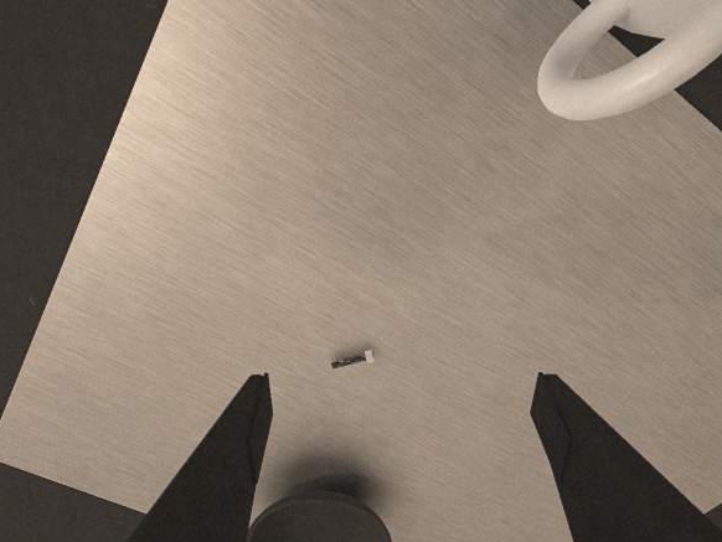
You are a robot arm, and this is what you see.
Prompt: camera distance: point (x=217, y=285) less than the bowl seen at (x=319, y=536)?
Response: yes

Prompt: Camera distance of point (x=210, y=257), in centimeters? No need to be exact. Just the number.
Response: 22

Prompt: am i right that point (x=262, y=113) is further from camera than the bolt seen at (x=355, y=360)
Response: no

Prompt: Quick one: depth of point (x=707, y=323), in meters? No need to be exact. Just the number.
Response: 0.24

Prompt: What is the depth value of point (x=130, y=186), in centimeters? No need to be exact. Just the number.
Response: 21

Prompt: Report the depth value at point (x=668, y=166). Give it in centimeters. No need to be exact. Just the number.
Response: 20

